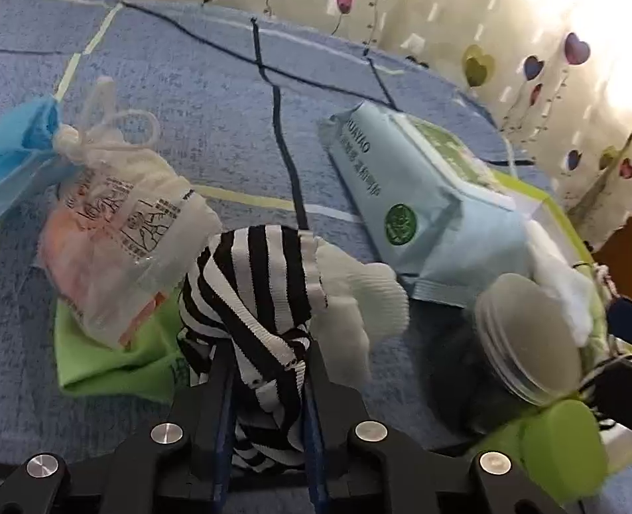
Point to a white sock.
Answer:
(359, 310)

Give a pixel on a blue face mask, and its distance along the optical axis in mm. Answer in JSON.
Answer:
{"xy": [14, 158], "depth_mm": 121}

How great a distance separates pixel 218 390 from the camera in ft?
0.30

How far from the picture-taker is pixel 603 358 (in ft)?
0.81

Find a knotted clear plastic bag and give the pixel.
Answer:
(126, 237)

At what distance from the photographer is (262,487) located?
138mm

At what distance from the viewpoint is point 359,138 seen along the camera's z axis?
0.903ft

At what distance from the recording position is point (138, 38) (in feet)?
1.09

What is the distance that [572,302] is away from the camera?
24.5 cm

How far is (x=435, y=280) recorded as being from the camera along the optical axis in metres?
0.21

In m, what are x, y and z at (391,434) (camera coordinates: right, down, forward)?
(0.017, 0.037, 0.080)

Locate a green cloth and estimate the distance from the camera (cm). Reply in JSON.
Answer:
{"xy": [126, 363], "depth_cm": 11.1}

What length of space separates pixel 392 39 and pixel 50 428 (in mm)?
649

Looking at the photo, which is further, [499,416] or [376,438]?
[499,416]

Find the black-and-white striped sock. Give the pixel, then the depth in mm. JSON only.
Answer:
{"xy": [259, 297], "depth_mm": 111}

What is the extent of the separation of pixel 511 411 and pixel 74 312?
0.617ft

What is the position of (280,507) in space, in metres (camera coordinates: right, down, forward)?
(-0.011, 0.097, 0.136)

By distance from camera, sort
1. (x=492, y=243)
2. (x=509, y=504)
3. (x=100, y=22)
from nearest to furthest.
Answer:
(x=509, y=504)
(x=492, y=243)
(x=100, y=22)

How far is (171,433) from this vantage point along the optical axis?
2.97 inches

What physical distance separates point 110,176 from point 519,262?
9.23 inches

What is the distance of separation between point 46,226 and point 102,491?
0.10 metres

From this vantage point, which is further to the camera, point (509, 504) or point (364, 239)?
point (364, 239)
